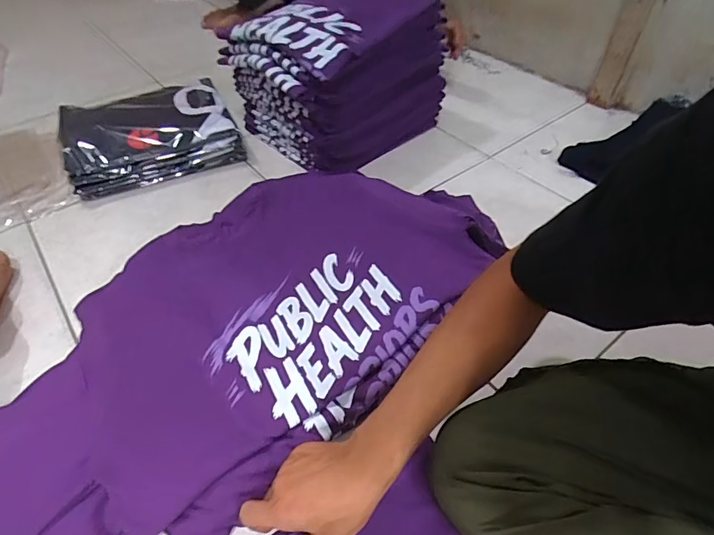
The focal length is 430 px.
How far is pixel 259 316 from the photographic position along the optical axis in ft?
1.819

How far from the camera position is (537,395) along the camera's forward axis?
0.421 m

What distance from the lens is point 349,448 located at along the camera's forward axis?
15.87 inches

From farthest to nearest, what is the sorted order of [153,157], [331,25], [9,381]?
[153,157], [331,25], [9,381]

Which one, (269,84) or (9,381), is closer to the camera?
(9,381)

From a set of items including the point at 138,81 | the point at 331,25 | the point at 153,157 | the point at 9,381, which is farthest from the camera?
the point at 138,81

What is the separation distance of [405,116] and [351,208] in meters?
0.225

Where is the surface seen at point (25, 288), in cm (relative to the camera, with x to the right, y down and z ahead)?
(-50.6, 3.2, 66.3)

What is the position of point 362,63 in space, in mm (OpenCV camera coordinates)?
(9, -318, 678)

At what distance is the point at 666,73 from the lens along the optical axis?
826 mm

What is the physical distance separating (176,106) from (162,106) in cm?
3.0

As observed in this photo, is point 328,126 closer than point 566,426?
No

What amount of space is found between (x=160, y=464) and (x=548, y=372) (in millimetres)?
413

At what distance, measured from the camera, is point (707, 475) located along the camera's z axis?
0.352 meters

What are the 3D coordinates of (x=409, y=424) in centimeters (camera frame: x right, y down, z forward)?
(4.8, 14.4, 39.8)

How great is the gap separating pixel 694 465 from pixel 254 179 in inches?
30.99

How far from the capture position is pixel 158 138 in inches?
32.17

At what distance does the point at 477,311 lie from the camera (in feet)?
1.415

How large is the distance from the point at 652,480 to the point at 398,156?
681 millimetres

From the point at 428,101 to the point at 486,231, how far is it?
1.041ft

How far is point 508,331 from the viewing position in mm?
433

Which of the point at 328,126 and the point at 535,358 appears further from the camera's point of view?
the point at 328,126

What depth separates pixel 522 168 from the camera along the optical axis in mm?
828
